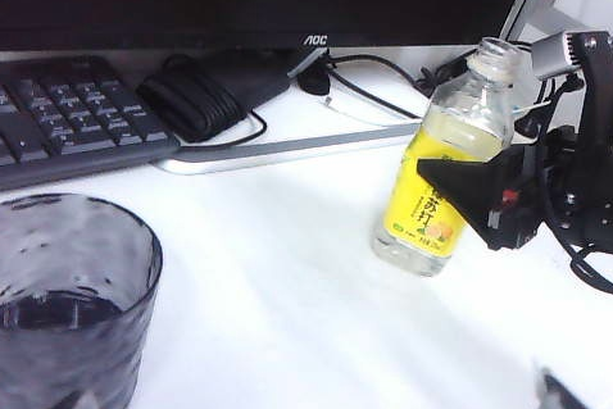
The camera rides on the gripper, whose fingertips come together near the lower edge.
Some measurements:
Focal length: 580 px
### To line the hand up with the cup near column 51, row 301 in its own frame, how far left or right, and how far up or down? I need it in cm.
It's 12.7 cm left and 9.1 cm down.

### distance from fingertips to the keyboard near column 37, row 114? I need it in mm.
My estimate: 387 mm.

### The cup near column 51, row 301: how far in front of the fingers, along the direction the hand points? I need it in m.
Approx. 0.124 m.

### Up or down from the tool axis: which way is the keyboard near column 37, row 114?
It's down.

